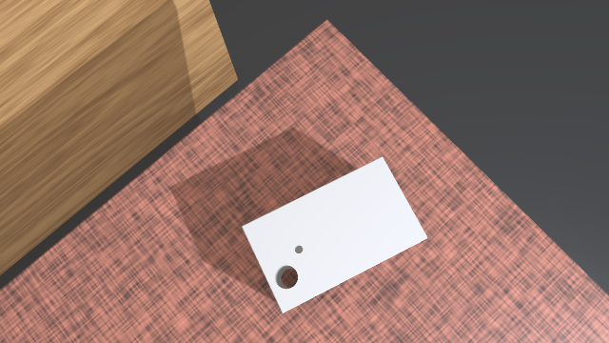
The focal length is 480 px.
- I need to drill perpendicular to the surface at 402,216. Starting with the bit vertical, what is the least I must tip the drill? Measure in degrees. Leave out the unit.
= 0
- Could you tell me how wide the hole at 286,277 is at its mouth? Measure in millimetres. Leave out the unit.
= 18
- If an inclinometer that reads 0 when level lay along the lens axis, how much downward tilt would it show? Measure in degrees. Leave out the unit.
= 77
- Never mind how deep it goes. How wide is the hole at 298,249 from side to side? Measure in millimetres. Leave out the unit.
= 7
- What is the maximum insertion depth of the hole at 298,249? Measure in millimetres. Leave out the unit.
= 9
